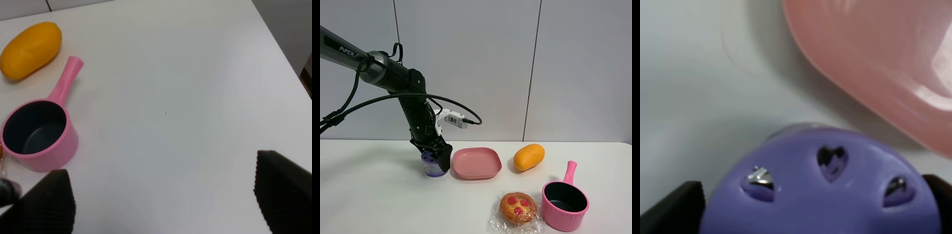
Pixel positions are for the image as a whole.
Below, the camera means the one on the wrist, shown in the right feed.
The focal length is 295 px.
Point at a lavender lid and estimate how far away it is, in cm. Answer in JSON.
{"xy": [835, 205], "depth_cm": 8.2}
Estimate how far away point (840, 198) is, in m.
0.082
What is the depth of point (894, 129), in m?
0.134
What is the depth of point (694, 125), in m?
0.129
